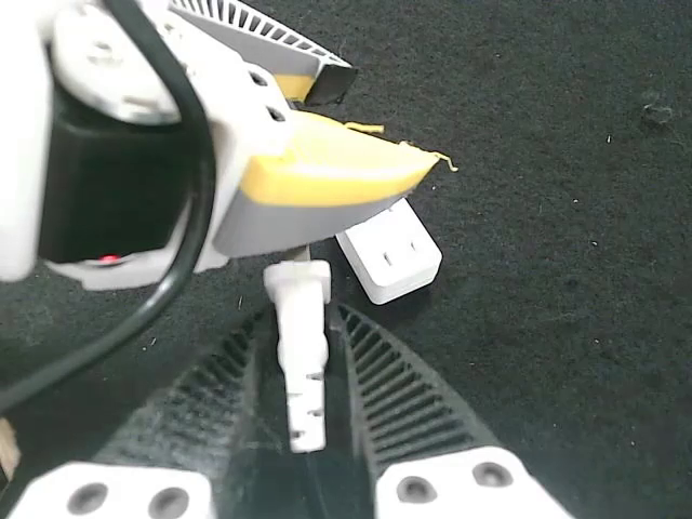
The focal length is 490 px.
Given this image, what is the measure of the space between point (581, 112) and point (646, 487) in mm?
174

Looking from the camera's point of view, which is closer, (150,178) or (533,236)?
(150,178)

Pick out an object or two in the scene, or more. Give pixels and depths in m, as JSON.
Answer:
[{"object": "plug", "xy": [301, 362], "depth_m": 0.114}]

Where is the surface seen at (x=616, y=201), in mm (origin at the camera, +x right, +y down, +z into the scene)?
(129, -24, 231)

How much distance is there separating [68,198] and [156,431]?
0.041 meters

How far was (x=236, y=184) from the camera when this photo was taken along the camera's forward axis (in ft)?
0.300

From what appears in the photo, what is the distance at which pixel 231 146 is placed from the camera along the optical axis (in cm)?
8.6

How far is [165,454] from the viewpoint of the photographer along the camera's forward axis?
0.263 ft

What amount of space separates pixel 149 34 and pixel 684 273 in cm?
23.6

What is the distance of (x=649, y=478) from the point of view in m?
0.180

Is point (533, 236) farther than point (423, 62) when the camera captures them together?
No

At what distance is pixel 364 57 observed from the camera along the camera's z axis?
256 millimetres

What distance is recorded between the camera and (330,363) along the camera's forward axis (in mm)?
120

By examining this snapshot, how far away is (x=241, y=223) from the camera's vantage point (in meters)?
0.096

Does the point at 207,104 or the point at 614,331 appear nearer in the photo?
the point at 207,104

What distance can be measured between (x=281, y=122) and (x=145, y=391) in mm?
132

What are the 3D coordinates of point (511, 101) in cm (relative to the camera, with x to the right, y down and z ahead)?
(8.8, -7.7, 25.2)

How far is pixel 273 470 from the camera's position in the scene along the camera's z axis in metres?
0.168
